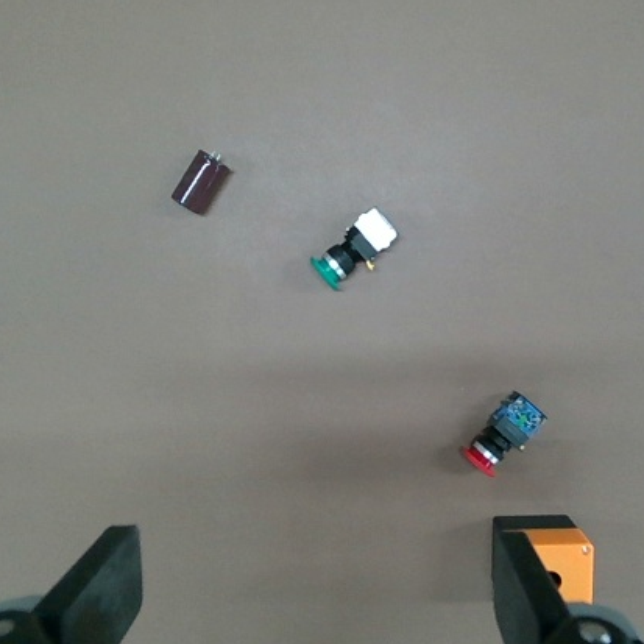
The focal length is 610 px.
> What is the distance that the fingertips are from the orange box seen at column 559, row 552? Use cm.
43.6 cm in a straight line.
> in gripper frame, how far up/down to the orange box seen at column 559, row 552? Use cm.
The gripper should go 18.5 cm down.
